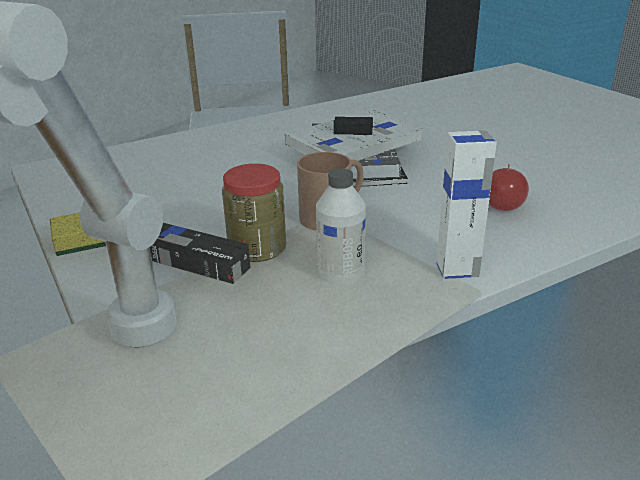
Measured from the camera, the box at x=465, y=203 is 76.6 centimetres away.
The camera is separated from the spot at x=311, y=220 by 93.1 centimetres.
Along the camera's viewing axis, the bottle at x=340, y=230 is 77.3 centimetres out.
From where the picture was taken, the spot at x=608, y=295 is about 229.8 centimetres away.
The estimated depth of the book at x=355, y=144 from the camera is 107.9 centimetres.
